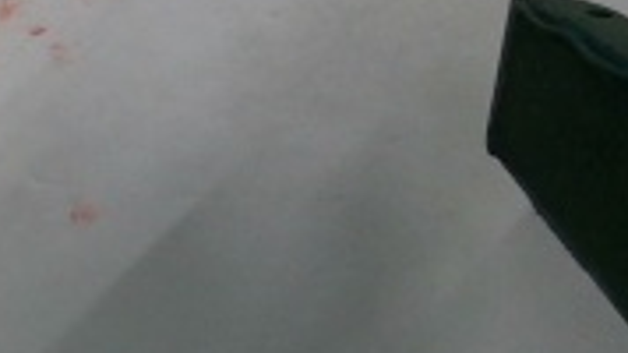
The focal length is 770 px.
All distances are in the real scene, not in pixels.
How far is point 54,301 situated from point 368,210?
5.3cm

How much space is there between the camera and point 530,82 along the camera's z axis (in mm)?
101

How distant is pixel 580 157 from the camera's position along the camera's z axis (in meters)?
0.095

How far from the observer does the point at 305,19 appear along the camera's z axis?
137mm

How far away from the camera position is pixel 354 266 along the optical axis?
0.123 meters

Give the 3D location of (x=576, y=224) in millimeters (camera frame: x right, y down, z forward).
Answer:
(30, 5, 97)

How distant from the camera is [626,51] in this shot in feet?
0.292

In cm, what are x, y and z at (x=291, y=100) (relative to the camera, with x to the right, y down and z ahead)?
(-0.4, -1.3, 13.2)

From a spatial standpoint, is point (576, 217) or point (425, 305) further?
point (425, 305)

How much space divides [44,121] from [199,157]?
30 mm

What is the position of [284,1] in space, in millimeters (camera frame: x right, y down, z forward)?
(-6, -32, 139)

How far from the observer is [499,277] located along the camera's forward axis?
12.1 centimetres

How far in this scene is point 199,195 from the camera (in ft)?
0.419

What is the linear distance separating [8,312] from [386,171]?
2.59 inches

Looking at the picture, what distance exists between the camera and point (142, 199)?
0.420 ft

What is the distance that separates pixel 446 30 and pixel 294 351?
6.0 cm

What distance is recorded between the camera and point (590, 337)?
0.388 feet

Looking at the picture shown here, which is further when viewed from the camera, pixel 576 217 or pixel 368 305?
pixel 368 305

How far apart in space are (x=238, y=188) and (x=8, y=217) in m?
0.040
